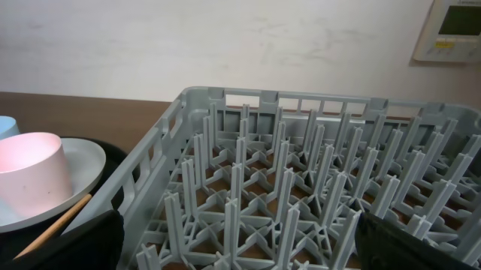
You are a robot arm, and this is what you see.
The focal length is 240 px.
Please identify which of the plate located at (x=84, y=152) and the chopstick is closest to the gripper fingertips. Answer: the chopstick
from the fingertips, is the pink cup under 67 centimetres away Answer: yep
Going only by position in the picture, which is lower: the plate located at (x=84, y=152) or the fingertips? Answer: the fingertips
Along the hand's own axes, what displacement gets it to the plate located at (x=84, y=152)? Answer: left: 25.5 centimetres / down: 12.2 centimetres / forward: 27.7 centimetres
